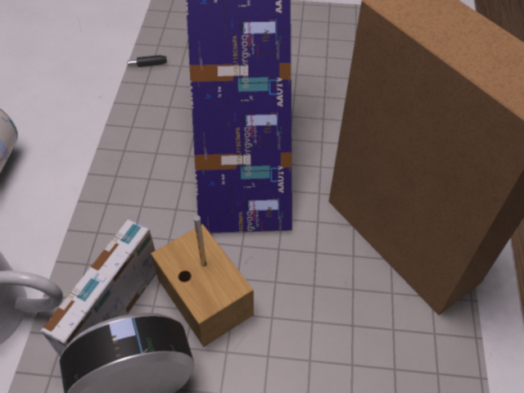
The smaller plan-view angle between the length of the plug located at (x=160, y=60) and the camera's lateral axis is 9°.
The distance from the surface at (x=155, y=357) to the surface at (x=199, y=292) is 2.9 inches.
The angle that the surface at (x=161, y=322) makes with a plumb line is 46°.
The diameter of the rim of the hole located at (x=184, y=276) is 0.4 inches.
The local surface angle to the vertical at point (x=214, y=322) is 0°.
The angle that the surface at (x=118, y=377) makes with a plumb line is 0°.
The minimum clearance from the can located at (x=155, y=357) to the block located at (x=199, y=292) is 0.4 inches.
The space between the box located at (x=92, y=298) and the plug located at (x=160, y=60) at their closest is 9.5 inches.
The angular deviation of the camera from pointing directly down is 37°.
